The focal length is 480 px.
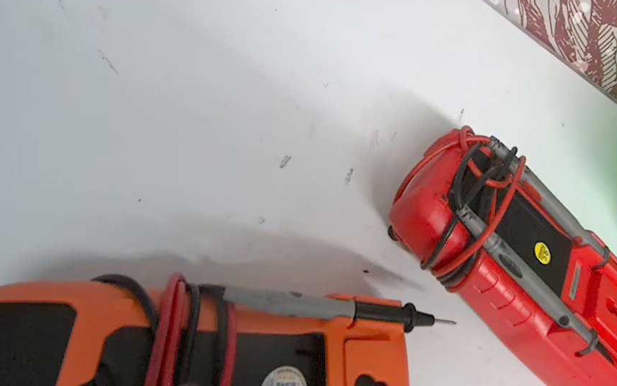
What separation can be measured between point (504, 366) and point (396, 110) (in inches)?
6.85

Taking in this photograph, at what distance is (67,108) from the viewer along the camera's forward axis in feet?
0.924

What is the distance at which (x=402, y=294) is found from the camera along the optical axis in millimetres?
288

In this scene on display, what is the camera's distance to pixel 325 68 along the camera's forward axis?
342 millimetres

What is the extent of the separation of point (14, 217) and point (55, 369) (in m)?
0.088

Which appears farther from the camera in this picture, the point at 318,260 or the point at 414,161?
the point at 414,161

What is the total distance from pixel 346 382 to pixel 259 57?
197mm

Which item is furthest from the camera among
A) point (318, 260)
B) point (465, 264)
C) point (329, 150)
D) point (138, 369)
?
point (329, 150)

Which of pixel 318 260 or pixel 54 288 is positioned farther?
pixel 318 260

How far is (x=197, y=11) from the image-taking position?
0.330 m

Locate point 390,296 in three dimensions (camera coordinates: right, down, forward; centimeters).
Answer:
(4.9, 5.5, 28.6)

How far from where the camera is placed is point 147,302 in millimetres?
208

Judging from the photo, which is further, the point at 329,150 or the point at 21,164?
the point at 329,150

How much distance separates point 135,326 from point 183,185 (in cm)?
9.1

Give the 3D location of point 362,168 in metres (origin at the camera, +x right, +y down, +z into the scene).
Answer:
(0.036, -0.015, 0.317)

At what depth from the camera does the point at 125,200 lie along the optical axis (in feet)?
0.887

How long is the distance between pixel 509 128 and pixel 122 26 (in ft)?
0.911

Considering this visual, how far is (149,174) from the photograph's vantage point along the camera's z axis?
279 millimetres

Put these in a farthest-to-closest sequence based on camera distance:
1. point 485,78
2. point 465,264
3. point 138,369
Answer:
point 485,78
point 465,264
point 138,369

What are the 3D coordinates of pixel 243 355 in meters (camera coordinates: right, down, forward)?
(-0.021, 0.058, 0.214)

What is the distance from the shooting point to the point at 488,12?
0.437 meters

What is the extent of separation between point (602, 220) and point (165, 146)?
328 mm

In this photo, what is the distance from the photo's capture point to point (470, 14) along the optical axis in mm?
425
